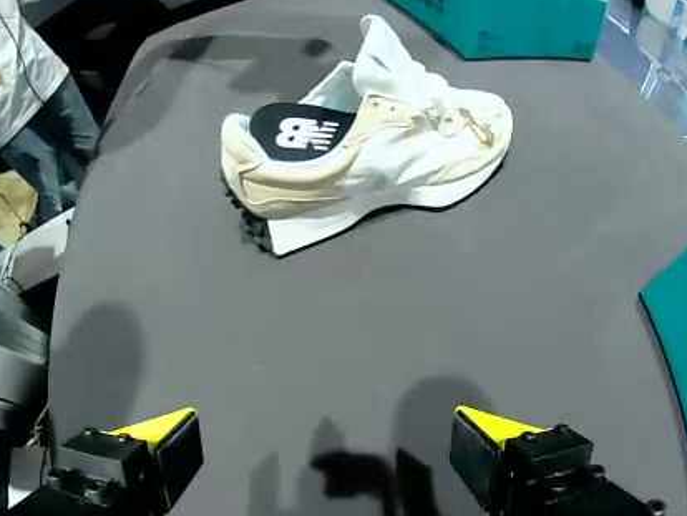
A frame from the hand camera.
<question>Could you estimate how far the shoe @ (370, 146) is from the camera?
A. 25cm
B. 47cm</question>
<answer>A</answer>
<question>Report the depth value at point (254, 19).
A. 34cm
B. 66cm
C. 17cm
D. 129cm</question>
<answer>B</answer>
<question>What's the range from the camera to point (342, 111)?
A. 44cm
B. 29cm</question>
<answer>B</answer>
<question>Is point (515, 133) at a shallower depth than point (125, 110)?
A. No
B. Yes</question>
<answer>B</answer>
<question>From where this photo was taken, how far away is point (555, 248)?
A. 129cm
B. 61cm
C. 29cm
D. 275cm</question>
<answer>C</answer>
